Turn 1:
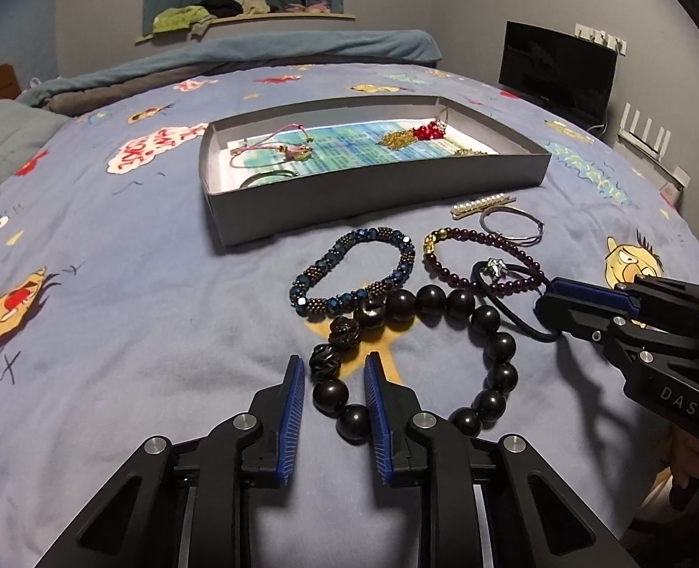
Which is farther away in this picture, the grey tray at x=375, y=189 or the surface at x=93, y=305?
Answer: The grey tray at x=375, y=189.
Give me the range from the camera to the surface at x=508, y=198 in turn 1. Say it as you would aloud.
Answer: Twenty-one centimetres.
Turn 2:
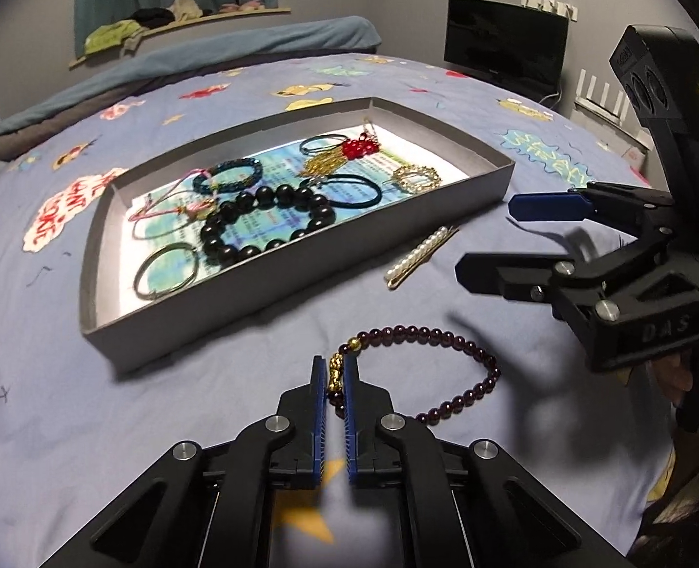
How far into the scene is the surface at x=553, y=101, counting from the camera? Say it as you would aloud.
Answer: Ninety-five centimetres.
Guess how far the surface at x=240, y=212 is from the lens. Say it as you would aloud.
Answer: Twenty centimetres.
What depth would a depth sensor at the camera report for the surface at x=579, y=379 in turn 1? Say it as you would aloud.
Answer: Eleven centimetres.
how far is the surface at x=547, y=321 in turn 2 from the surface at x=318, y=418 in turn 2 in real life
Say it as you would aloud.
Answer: Thirteen centimetres.
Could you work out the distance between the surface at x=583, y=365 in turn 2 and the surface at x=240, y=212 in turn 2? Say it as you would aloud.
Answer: Twenty-four centimetres.
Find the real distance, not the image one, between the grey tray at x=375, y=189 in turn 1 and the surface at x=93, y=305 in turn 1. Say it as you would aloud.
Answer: Eighteen centimetres.
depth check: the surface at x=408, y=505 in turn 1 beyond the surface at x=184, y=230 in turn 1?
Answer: No.
